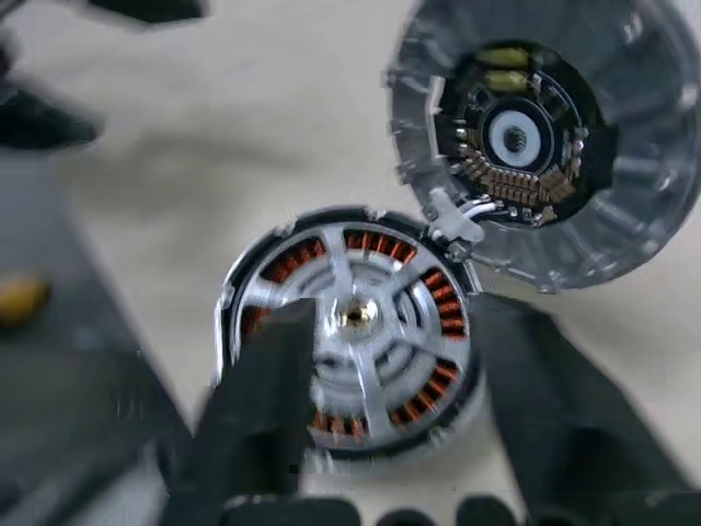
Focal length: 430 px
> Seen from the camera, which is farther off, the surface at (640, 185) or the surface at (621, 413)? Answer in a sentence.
Looking at the surface at (640, 185) and the surface at (621, 413), the one further back is the surface at (640, 185).
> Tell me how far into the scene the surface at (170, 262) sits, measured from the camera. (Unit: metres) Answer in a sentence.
As far as I can tell, the surface at (170, 262) is 0.188 m from the camera.
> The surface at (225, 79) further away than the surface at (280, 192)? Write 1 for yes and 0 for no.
1
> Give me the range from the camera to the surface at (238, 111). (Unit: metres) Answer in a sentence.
Measured from the camera, the surface at (238, 111) is 0.231 m away.
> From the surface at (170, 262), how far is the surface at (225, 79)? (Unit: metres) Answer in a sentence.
Going straight from the surface at (170, 262) to the surface at (225, 79) covers 0.119 m.
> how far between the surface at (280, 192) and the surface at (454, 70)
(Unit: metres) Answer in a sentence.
In the real scene, the surface at (280, 192) and the surface at (454, 70) are separated by 0.105 m, point to point.
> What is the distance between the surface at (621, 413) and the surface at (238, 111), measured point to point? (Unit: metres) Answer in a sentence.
In the real scene, the surface at (621, 413) and the surface at (238, 111) are separated by 0.223 m, point to point.
